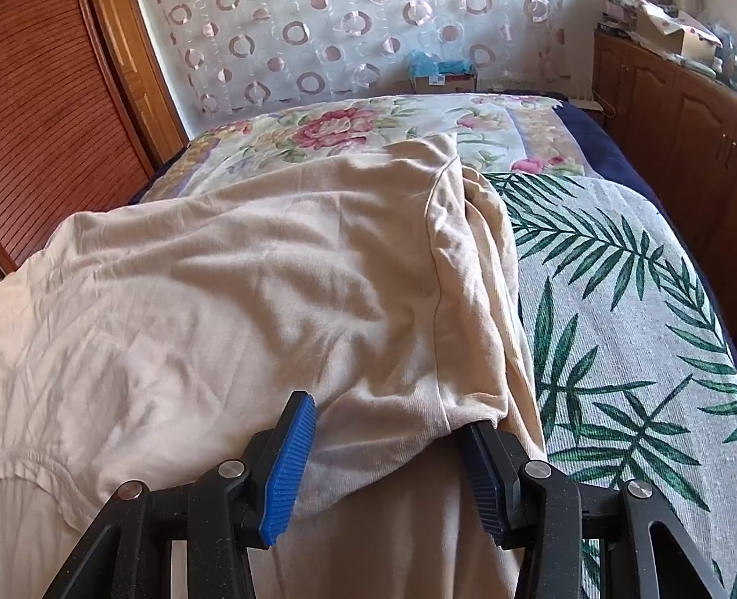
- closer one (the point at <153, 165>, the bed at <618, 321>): bed at <618, 321>
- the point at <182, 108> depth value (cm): 176
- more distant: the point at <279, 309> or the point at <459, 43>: point at <459, 43>
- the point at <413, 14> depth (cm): 132
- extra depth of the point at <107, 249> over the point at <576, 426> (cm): 14
